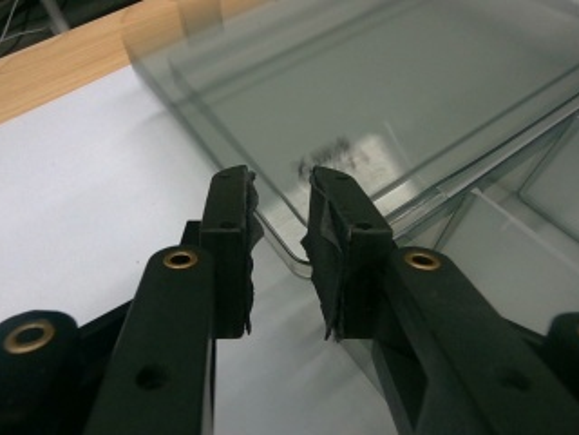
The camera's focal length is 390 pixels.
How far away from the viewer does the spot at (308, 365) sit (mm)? ~128 millimetres
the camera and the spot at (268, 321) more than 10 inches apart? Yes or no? no
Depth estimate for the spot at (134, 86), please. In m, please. ~0.205 metres
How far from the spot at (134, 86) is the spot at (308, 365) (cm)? ~16.8 centimetres
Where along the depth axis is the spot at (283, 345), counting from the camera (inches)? ~5.2 inches
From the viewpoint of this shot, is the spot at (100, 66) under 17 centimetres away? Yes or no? no
